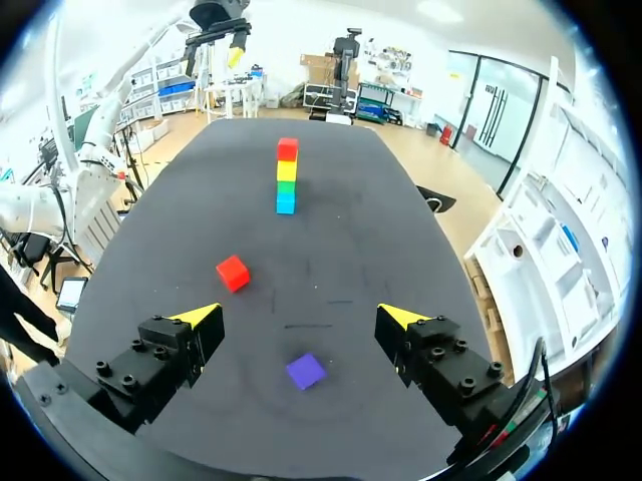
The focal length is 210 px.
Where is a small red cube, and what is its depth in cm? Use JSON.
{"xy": [233, 271], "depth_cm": 25.0}
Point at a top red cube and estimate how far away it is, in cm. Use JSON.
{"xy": [288, 145], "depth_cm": 31.3}
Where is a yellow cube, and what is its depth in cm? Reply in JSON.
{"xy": [286, 169], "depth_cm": 33.3}
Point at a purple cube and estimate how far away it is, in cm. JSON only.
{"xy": [306, 371], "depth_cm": 17.7}
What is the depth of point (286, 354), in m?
0.213
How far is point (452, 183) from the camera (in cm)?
232.3
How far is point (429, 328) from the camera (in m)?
0.065
